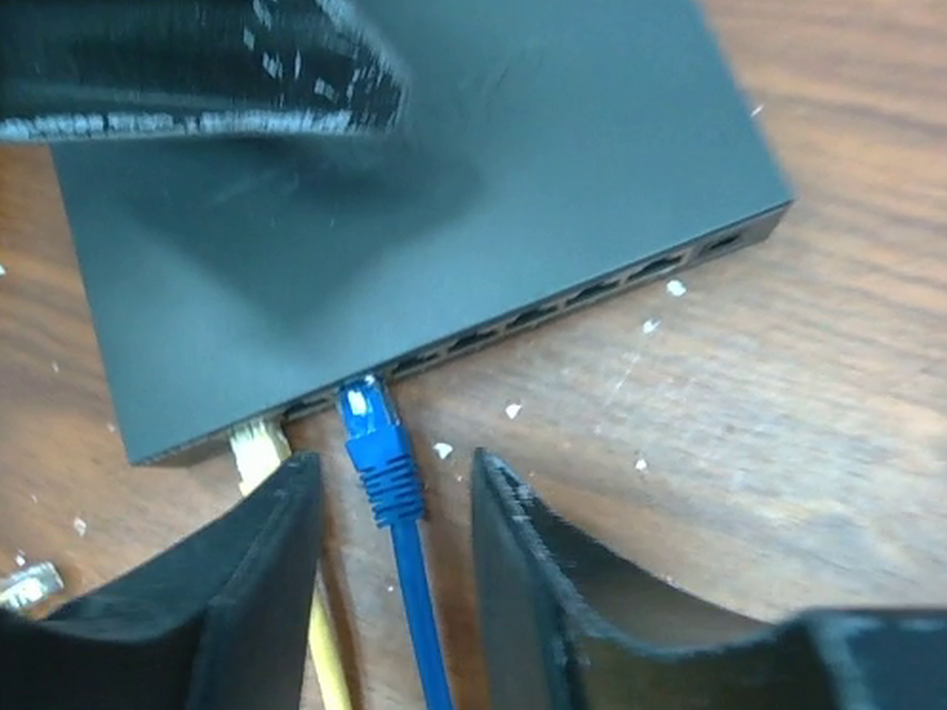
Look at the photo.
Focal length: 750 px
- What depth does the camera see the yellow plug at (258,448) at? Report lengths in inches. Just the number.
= 7.1
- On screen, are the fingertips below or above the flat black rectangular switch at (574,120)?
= Below
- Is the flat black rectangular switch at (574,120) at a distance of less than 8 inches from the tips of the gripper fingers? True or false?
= True
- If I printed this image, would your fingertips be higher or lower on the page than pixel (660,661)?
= Higher
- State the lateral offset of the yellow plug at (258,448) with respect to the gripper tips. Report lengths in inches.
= left 1.3
